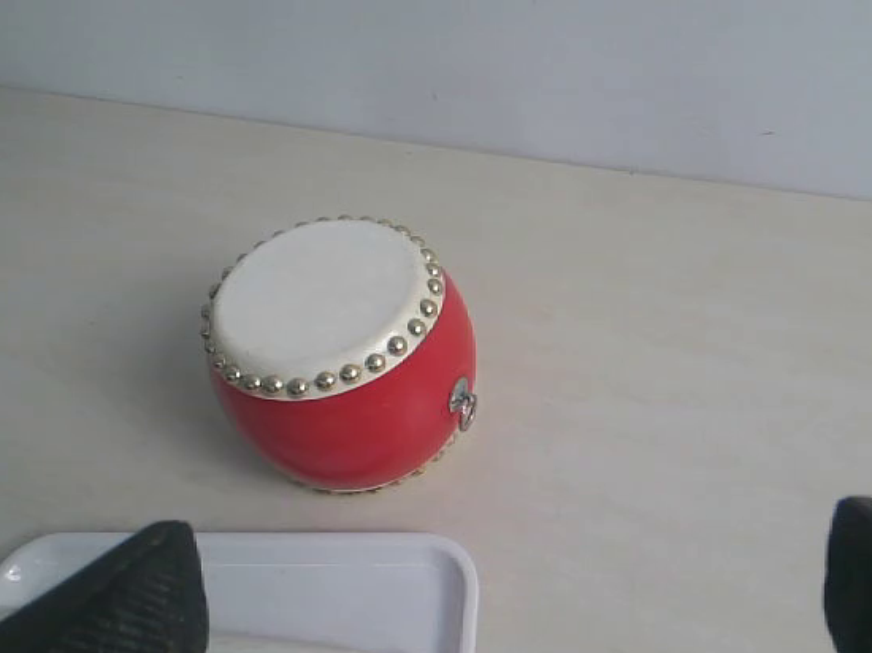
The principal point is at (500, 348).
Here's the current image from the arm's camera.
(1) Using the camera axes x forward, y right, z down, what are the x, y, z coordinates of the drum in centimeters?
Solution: (36.7, -7.6, -0.4)
